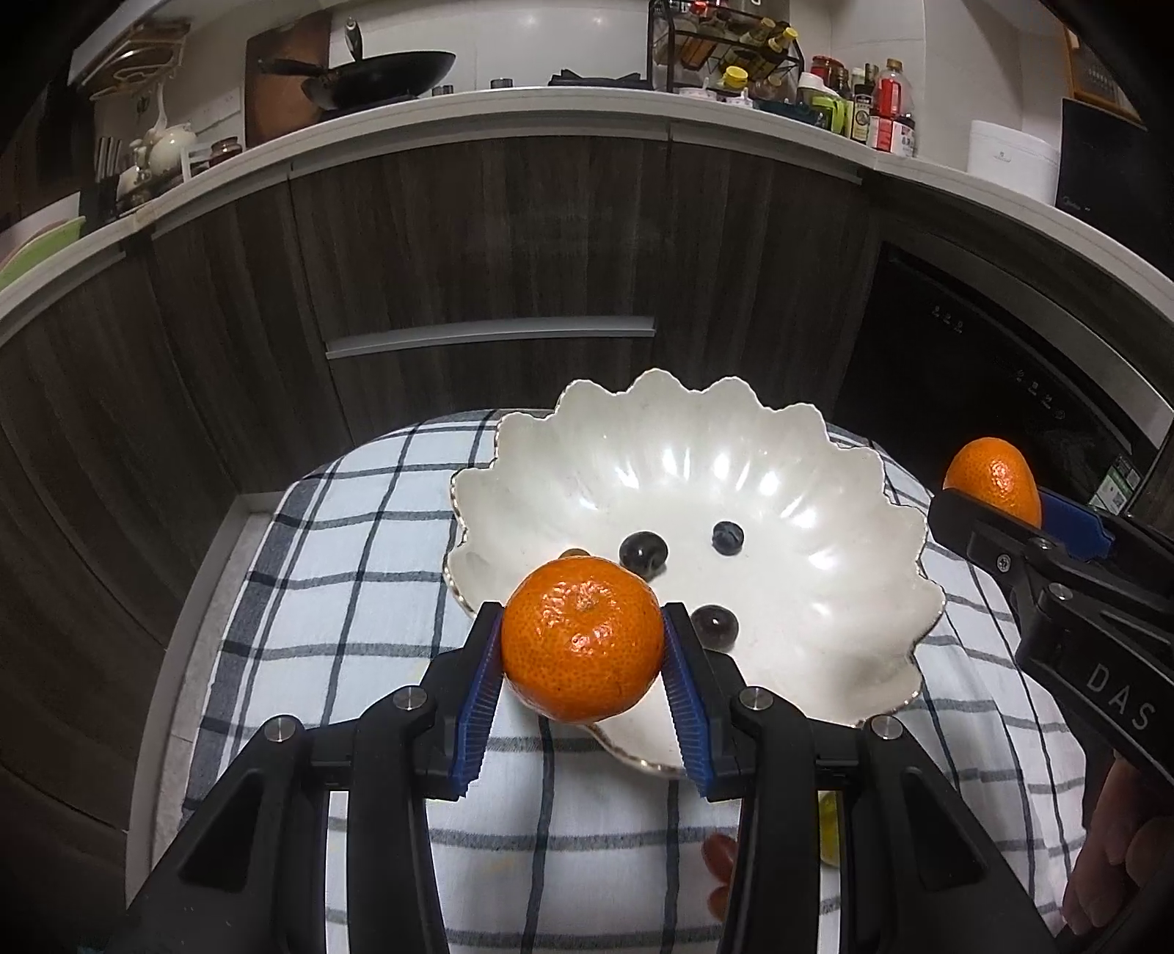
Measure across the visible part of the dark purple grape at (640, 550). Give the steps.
True span ~ 2.8 cm
Opposite edges: (624, 540), (663, 565)
Span in the image = sqrt((663 - 624)**2 + (565 - 540)**2) = 46 px
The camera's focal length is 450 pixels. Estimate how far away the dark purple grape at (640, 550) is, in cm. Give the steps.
Distance = focal length * true span / span in the image = 450 * 2.8 / 46 = 27.4 cm
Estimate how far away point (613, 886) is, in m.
0.15
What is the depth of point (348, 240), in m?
0.55
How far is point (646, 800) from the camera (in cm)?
18.0
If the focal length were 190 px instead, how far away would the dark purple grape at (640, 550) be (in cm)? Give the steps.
Distance = focal length * true span / span in the image = 190 * 2.8 / 46 = 11.6 cm
